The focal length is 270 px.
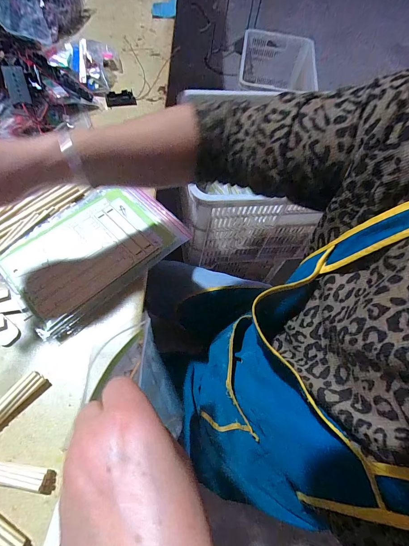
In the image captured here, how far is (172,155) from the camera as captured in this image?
308mm

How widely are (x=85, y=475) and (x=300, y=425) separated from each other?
8.44 inches

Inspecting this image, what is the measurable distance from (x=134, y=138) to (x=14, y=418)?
1.120 ft

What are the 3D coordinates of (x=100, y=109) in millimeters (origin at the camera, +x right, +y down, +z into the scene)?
(-217, -335, 567)

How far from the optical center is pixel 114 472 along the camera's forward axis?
126 mm

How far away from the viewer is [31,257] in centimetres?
36.0

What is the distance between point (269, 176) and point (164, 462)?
276mm

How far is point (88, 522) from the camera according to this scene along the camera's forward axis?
0.388 ft

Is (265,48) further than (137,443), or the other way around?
(265,48)

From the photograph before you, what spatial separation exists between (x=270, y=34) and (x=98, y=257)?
2.283 m

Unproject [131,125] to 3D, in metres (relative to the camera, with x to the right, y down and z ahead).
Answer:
(-0.078, -0.153, 0.290)

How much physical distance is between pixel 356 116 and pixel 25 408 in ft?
1.460

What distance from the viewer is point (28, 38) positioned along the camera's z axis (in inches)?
21.44

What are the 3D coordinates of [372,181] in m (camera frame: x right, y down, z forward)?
(0.137, -0.073, 0.237)

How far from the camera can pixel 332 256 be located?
26.9cm

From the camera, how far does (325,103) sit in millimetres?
265

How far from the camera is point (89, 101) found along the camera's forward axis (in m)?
0.554

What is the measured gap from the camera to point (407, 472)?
0.170 metres

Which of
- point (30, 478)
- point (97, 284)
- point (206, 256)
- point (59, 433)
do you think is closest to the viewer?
point (30, 478)

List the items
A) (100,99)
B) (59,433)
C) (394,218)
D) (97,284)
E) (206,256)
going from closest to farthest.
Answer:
1. (394,218)
2. (59,433)
3. (97,284)
4. (100,99)
5. (206,256)

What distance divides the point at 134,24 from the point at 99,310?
2.677 ft

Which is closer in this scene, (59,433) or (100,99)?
(59,433)

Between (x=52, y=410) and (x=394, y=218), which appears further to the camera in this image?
(x=52, y=410)
